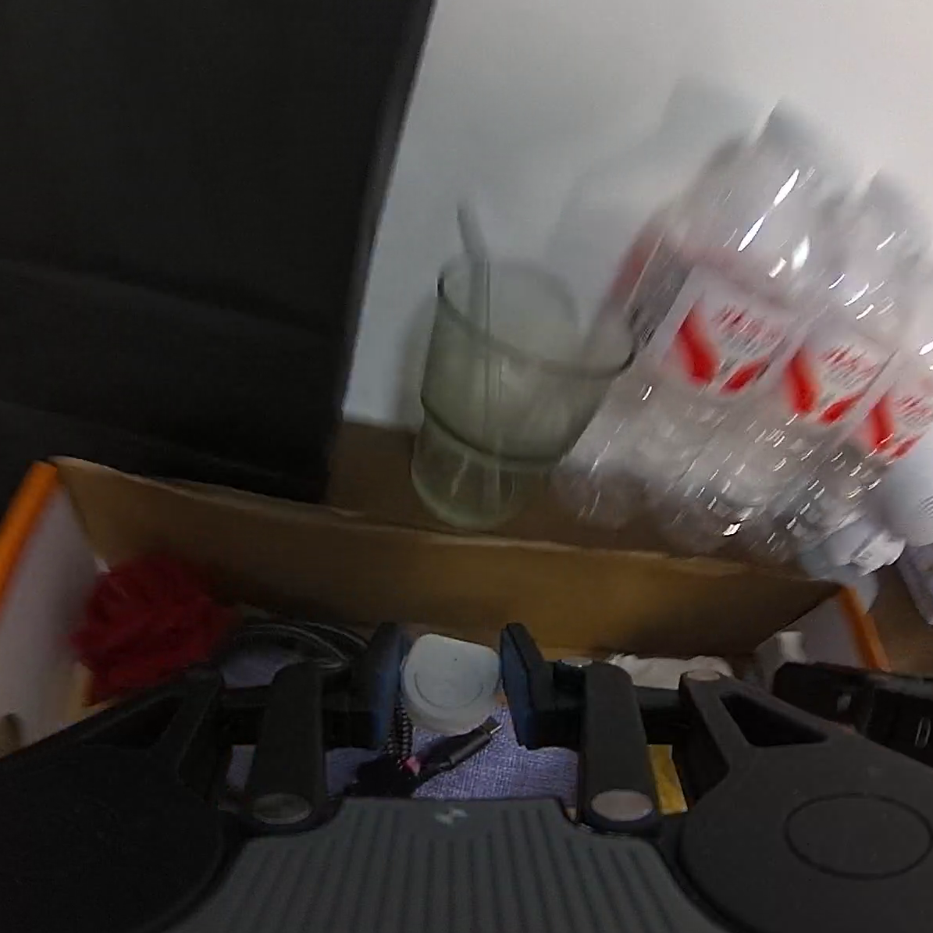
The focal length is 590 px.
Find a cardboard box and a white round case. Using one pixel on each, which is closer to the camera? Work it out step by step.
Cardboard box: pixel (426, 566), depth ≈ 20.4 cm
White round case: pixel (450, 687), depth ≈ 12.9 cm
Compare the depths: 12.9 < 20.4
Answer: white round case
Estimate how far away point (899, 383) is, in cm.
23.6
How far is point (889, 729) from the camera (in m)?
0.113
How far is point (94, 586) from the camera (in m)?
0.187
